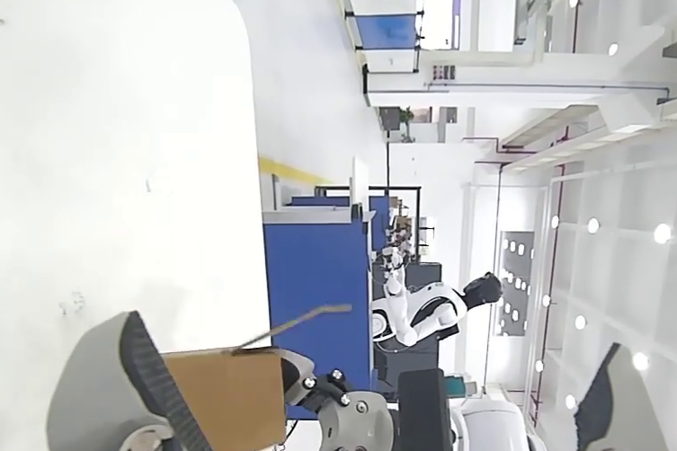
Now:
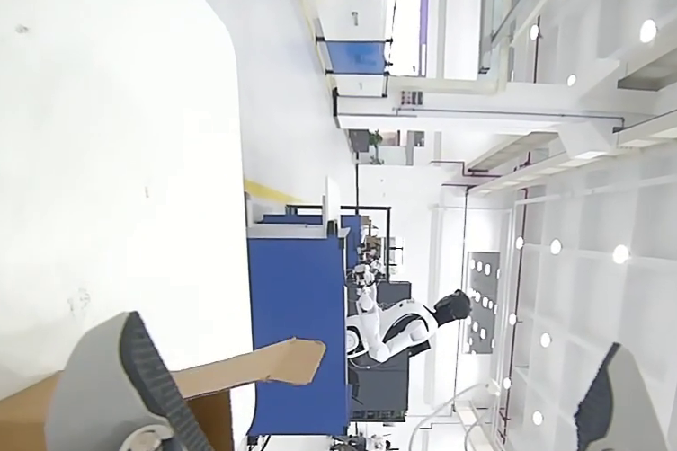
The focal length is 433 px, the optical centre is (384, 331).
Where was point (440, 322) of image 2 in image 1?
[469, 305]
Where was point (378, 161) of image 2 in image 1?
[410, 139]
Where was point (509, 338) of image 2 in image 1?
[542, 320]
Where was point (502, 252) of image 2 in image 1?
[536, 232]
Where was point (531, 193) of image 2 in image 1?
[568, 170]
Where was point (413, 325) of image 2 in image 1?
[441, 309]
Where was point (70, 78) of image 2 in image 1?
[58, 71]
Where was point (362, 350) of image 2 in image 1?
[390, 334]
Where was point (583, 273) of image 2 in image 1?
[621, 254]
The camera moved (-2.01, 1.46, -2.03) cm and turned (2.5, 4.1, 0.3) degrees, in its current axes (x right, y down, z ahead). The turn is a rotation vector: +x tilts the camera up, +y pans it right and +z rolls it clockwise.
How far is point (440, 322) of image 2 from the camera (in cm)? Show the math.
In image 1: (469, 305)
Lens distortion: small
Without the rotation = (469, 305) rotated by (-2.5, -4.1, -0.3) degrees = (437, 324)
Disparity in x = 437 - 440 = -3 px, too small to triangulate
Estimated depth ~ 272.4 cm
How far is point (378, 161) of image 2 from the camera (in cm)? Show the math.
In image 1: (410, 139)
Lens distortion: small
Without the rotation = (410, 139) rotated by (-2.5, -4.1, -0.3) degrees = (378, 161)
Disparity in x = 378 - 378 = 0 px, too small to triangulate
Estimated depth ~ 732.2 cm
